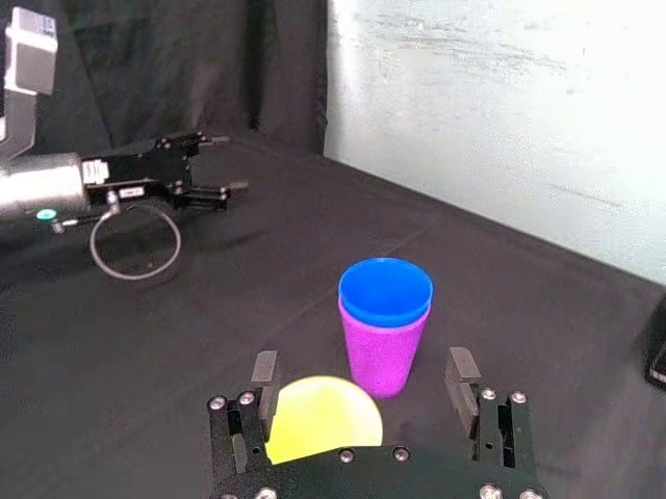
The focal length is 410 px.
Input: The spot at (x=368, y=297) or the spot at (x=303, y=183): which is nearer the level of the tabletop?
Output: spot at (x=303, y=183)
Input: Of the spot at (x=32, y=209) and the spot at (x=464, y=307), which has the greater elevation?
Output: spot at (x=32, y=209)
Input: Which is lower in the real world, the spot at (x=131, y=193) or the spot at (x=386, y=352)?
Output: spot at (x=386, y=352)
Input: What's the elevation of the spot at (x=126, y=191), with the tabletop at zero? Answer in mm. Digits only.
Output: 100
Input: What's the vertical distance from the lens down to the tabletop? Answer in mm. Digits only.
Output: 272
